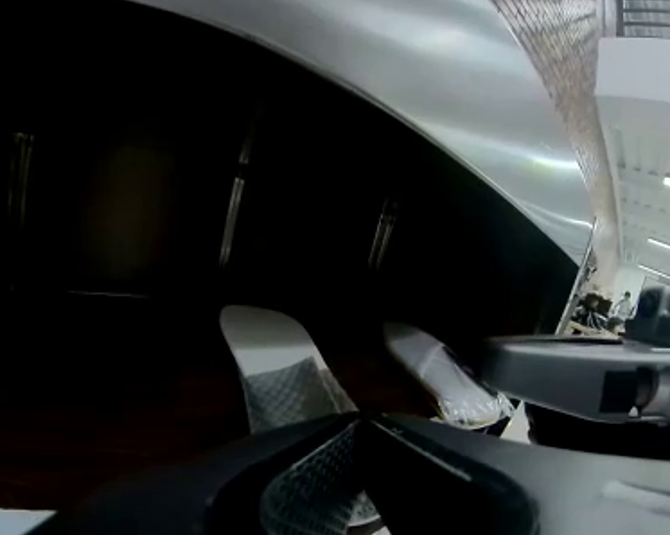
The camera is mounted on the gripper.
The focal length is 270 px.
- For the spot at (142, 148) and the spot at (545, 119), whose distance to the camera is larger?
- the spot at (142, 148)
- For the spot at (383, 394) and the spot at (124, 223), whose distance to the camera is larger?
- the spot at (124, 223)
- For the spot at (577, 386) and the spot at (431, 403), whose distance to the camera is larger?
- the spot at (431, 403)
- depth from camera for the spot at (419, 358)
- about 14.2 in
